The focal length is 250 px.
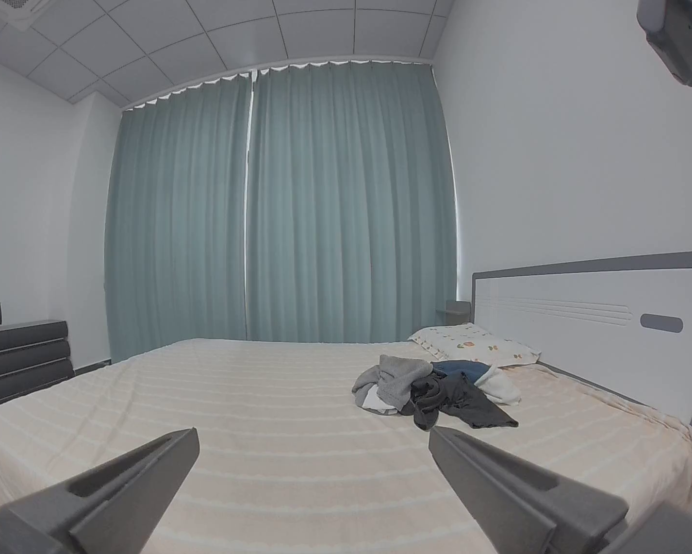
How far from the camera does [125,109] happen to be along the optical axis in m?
1.97

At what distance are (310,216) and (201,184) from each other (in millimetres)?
1047

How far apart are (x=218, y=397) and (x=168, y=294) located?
1718 mm

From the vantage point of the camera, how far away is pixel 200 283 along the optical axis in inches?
75.41

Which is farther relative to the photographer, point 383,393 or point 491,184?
point 491,184

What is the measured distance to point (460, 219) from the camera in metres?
1.93

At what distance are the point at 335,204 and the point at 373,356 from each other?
4.024 feet

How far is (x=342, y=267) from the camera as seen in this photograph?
6.418 feet

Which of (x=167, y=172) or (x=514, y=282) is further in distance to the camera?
(x=167, y=172)

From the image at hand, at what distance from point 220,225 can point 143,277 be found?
93.6cm

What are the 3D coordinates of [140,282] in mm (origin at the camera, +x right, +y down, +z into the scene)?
(-1917, -3, 1901)

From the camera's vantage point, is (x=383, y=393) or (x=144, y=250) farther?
(x=144, y=250)

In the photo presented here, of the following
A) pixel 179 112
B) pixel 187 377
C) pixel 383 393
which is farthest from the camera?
pixel 179 112

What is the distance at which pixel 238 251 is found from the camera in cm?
193.6

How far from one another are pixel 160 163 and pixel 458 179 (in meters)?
2.68

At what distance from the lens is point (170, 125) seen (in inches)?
78.35

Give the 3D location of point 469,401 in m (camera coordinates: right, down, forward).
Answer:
(0.371, 0.350, 0.648)

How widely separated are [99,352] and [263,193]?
7.516 feet

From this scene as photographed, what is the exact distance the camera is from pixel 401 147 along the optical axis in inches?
79.62

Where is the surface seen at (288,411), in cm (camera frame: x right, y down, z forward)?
(-15.5, 37.7, 63.1)

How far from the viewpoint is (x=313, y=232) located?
196.3cm

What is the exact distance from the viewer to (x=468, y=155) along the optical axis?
171.1 cm

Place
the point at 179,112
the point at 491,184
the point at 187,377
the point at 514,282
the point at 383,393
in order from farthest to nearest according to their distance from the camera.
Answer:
the point at 179,112 > the point at 491,184 > the point at 514,282 > the point at 187,377 > the point at 383,393
